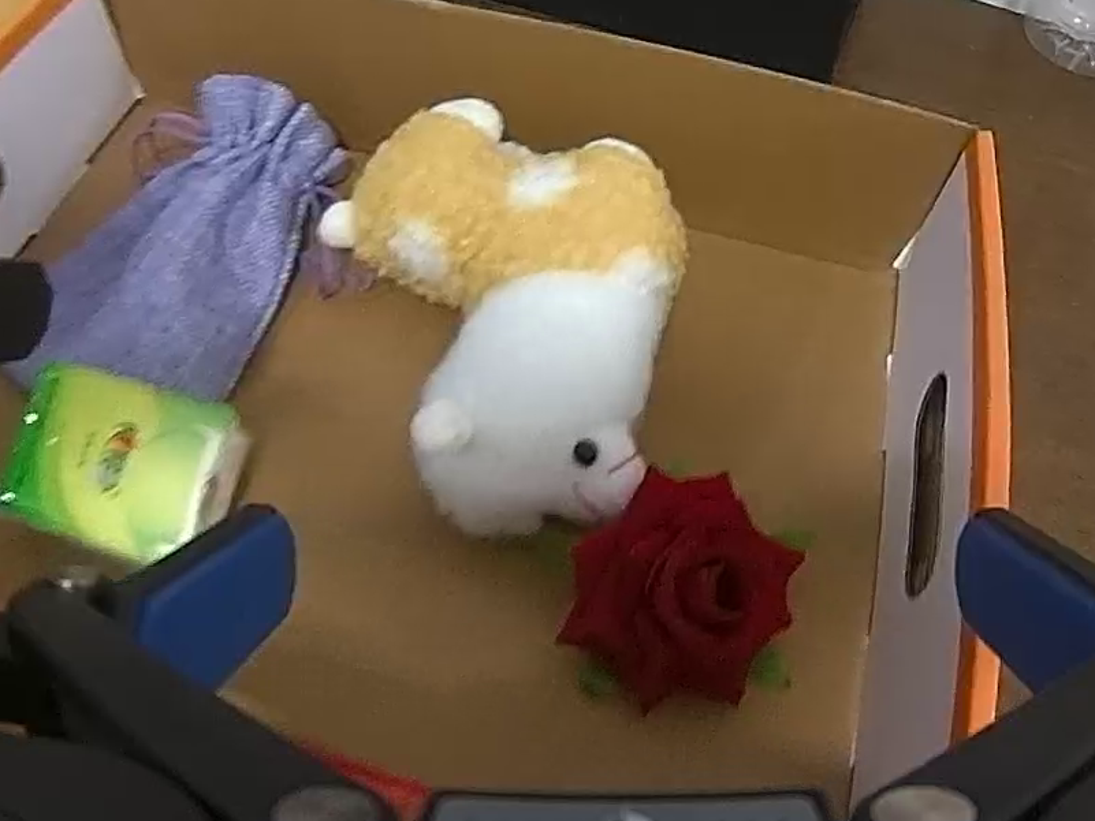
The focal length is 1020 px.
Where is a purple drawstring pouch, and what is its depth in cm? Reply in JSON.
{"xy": [192, 245], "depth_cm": 29.9}
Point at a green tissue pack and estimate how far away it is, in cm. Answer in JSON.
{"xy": [118, 443], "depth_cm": 25.3}
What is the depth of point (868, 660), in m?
0.257
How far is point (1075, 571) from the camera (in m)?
0.104
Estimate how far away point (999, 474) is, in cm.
22.1
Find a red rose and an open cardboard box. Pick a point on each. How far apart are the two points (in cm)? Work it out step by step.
Red rose: at (684, 586), depth: about 23.6 cm
Open cardboard box: at (952, 273), depth: about 29.3 cm
Gap across the image: about 11.2 cm
Depth gap = 29.3 - 23.6 = 5.7 cm
Distance = sqrt(gap across the image^2 + depth gap^2) = sqrt(11.2^2 + 5.7^2) = 12.6 cm
